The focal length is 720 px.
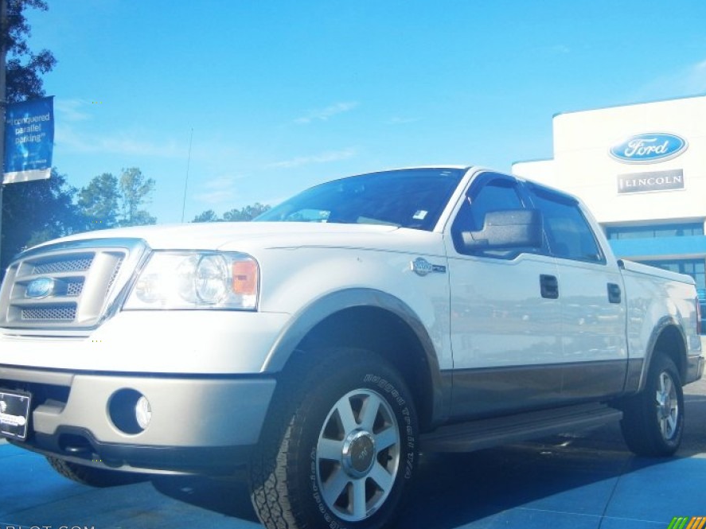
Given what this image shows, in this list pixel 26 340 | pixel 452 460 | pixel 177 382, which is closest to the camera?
pixel 177 382

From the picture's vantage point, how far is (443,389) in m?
3.54

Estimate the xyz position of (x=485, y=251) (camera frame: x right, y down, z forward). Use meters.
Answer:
(0.73, -0.07, 3.99)

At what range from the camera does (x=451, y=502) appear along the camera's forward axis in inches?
159

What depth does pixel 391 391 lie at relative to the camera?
10.6ft

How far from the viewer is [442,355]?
3541 millimetres

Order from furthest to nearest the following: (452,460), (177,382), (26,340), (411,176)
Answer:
(452,460)
(411,176)
(26,340)
(177,382)

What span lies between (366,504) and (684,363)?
407cm

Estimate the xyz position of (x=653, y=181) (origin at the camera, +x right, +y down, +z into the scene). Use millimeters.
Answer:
(14312, -3955, 34390)

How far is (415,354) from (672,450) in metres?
3.10

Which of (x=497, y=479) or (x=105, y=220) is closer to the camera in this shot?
(x=497, y=479)

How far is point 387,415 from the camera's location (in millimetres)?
3232

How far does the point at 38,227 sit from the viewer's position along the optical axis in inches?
1202

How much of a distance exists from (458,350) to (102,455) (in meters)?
1.77

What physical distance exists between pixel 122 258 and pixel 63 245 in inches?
19.6

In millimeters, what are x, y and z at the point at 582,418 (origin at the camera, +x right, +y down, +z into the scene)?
(1430, 958, 4525)

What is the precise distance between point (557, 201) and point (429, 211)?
171cm

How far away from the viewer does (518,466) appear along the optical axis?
5.18 meters

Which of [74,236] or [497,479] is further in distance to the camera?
[497,479]

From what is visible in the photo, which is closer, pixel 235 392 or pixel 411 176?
pixel 235 392

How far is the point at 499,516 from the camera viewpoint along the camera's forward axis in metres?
3.72

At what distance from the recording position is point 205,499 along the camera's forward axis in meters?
4.04

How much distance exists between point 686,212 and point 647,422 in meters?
31.7
